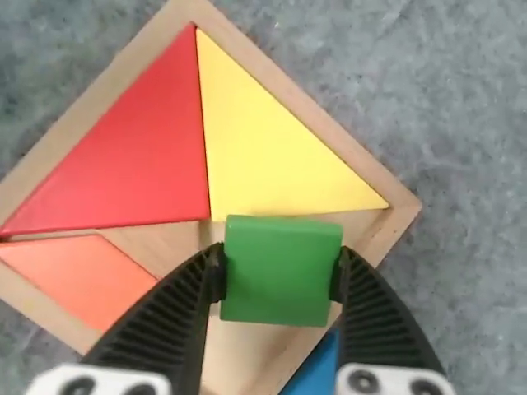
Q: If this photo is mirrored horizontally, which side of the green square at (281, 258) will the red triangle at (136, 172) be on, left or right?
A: right
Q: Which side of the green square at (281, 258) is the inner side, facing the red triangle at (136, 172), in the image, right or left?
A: left
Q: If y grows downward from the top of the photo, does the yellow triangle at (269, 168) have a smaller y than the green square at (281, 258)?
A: yes
